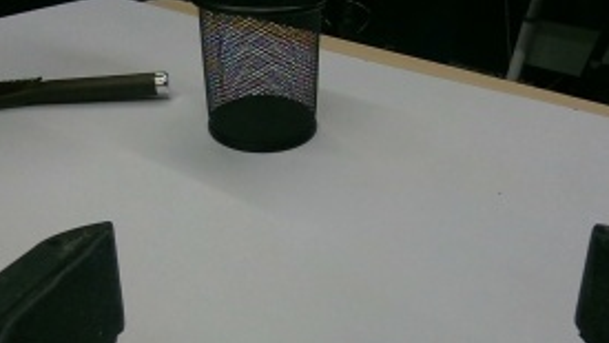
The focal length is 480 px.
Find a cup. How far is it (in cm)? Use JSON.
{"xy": [257, 9], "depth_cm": 27.8}
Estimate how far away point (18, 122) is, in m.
0.363
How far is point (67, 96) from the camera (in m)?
0.386
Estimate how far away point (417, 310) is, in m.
0.231
